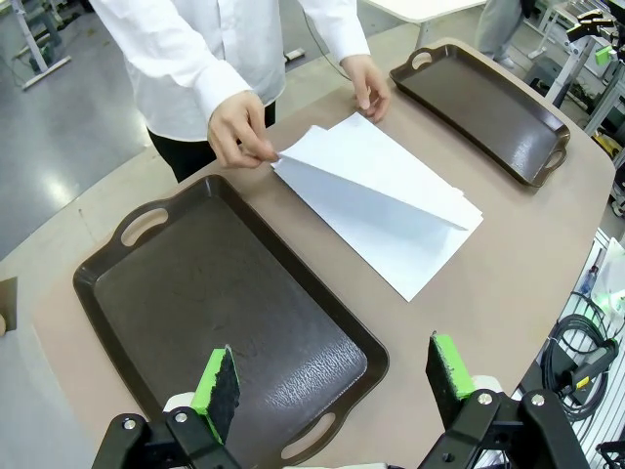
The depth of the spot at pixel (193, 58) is 45 cm.
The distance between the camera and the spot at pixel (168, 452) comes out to 9 cm.
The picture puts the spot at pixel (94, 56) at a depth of 212 cm.
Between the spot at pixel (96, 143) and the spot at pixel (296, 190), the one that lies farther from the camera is the spot at pixel (96, 143).
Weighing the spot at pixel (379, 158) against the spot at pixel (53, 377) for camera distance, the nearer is the spot at pixel (379, 158).
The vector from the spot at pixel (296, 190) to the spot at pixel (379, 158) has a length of 16 cm.
